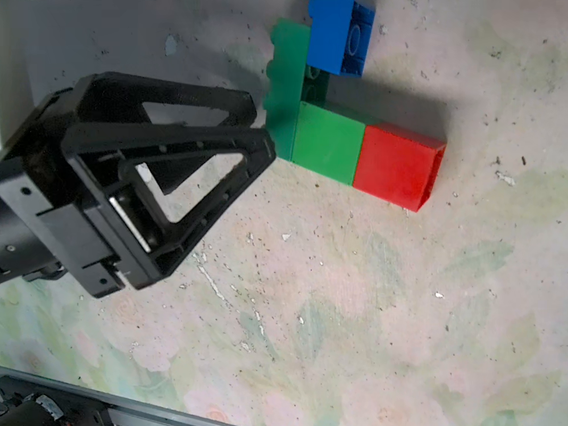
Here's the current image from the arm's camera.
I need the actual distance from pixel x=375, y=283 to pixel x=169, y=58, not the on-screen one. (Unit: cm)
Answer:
20.0 cm
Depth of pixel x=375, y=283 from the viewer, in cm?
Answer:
25.4 cm
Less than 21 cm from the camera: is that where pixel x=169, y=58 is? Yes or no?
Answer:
no
